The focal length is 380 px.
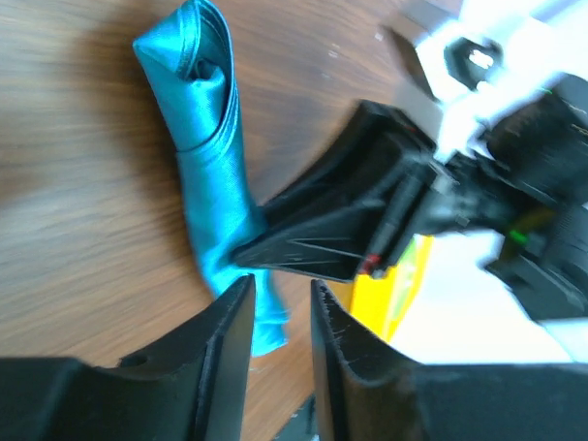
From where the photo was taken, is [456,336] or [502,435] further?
[456,336]

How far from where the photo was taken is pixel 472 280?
773mm

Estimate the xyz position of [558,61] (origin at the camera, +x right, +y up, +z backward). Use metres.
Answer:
(0.445, 0.267, -0.618)

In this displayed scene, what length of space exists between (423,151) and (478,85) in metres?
0.040

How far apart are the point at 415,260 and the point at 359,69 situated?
434 mm

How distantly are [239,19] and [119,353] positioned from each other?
20.0 centimetres

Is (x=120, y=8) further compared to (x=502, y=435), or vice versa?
(x=120, y=8)

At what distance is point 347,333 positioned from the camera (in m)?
0.089

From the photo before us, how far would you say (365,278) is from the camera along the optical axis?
0.550 metres

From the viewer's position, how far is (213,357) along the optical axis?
76 millimetres

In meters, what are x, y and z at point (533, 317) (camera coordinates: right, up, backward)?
(0.167, -0.068, -0.257)

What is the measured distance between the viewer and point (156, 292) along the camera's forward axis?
0.224 meters

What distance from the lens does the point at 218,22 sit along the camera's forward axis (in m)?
0.164

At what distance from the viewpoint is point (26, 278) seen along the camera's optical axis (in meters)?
0.158

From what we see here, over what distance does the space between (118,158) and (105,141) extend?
0.010 meters

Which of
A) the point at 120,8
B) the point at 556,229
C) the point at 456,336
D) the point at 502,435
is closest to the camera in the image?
the point at 502,435

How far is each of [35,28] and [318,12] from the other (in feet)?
0.643

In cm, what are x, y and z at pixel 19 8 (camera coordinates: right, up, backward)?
(-9.2, 7.2, -12.9)

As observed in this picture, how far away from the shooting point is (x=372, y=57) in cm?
37.7

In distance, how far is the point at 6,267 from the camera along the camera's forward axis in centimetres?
15.0

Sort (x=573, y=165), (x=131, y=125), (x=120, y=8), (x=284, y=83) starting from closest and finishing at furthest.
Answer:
(x=120, y=8) → (x=131, y=125) → (x=573, y=165) → (x=284, y=83)

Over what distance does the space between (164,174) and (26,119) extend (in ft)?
0.229

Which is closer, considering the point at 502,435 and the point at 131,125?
the point at 502,435
